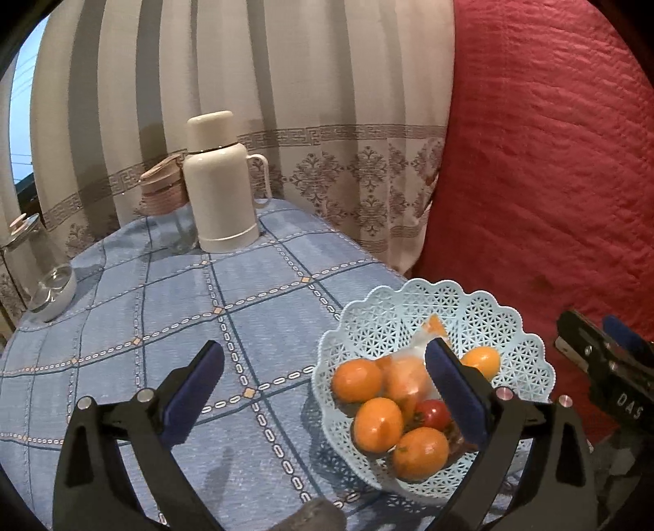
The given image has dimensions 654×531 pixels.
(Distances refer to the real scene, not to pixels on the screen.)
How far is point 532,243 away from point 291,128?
2.809 ft

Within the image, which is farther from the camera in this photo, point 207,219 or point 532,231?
point 532,231

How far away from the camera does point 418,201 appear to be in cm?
94.7

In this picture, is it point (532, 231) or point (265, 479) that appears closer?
point (265, 479)

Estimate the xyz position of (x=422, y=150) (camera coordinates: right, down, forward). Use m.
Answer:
(0.375, -0.453, 0.831)

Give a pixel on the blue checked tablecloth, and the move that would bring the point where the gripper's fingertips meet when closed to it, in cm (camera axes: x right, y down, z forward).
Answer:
(164, 319), offset (-21.6, 3.3, 15.5)

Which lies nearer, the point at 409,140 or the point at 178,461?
the point at 178,461

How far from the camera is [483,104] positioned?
0.68 meters

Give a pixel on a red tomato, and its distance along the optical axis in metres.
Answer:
(433, 413), 0.147 metres

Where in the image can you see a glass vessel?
(45, 282)

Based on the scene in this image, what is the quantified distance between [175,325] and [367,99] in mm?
760

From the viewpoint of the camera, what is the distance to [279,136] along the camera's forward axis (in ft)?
1.95

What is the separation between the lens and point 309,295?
323 mm

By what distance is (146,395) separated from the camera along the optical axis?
2.37 inches

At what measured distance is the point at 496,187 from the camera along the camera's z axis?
74.1 cm

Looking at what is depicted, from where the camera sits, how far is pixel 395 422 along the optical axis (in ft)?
0.47

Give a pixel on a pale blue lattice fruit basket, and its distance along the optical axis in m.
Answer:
[482, 302], 0.229 m

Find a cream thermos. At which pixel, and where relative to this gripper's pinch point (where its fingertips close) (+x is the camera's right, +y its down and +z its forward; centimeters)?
(221, 184), offset (-16.7, -17.3, 23.8)

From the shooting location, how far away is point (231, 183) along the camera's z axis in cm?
37.8

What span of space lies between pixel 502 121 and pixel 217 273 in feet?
3.42

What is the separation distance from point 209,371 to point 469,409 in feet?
0.33

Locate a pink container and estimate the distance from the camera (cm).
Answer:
(162, 192), 34.9 cm

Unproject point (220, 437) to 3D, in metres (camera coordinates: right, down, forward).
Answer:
(-0.091, 0.148, 0.170)
